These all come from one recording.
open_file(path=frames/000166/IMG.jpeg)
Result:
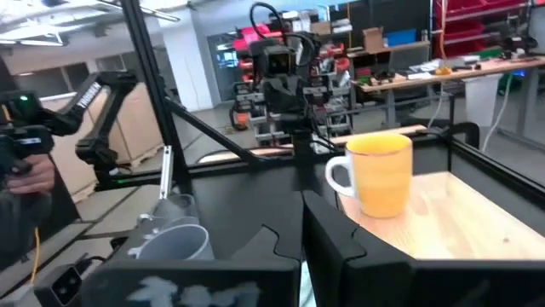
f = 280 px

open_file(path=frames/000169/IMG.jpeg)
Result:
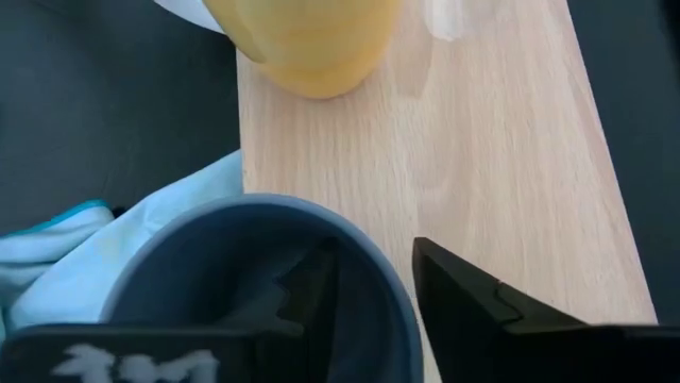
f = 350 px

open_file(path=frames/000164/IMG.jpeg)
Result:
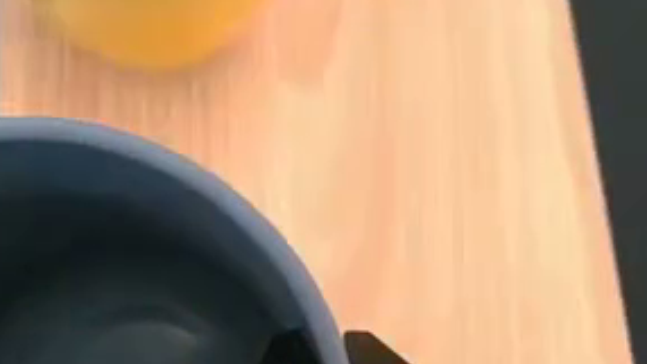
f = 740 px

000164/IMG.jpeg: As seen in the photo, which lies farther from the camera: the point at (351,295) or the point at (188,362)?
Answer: point at (351,295)
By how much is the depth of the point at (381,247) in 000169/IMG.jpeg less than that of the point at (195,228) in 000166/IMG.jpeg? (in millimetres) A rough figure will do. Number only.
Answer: 182
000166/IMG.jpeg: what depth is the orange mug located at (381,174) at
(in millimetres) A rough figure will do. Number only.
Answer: 349
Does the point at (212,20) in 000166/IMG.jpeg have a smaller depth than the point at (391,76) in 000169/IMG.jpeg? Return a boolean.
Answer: False
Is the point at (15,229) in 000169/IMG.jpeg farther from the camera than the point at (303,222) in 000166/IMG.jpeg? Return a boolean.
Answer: True
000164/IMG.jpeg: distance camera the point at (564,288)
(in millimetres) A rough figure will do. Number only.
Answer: 240
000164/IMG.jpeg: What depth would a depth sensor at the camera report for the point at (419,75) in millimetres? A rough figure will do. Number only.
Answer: 253
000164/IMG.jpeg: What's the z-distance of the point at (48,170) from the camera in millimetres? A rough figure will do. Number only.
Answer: 100
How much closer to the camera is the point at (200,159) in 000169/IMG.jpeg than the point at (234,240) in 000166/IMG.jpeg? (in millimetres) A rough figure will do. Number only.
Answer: 231
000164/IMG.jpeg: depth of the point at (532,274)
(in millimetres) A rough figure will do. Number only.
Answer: 239
